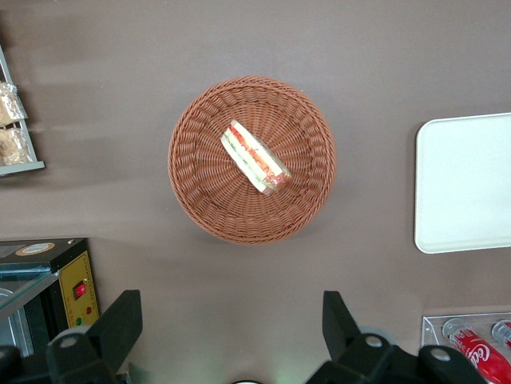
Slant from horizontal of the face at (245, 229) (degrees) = 51
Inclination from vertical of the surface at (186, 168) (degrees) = 33
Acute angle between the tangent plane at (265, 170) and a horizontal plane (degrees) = 34
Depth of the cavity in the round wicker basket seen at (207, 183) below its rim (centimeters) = 4.6
